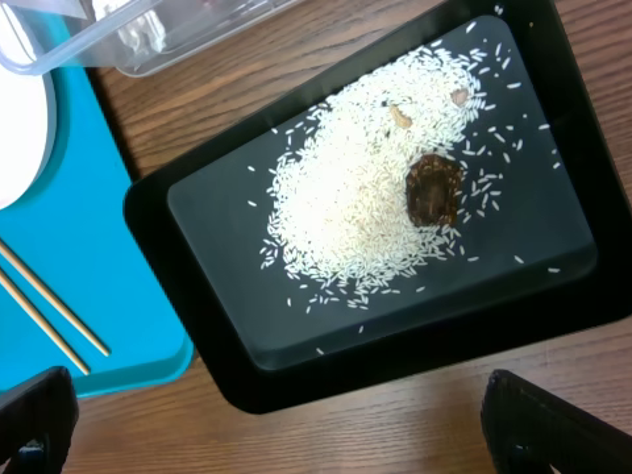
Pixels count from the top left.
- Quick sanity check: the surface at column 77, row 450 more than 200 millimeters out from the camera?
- Yes
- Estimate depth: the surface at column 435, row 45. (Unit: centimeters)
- Close to 24.8 centimeters.
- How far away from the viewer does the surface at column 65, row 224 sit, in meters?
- 0.338 meters.
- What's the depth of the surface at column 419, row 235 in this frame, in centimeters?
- 28.2 centimeters from the camera.
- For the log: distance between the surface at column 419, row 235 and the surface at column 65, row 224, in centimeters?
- Roughly 28.1 centimeters in a straight line.
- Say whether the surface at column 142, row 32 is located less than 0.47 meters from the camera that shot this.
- Yes
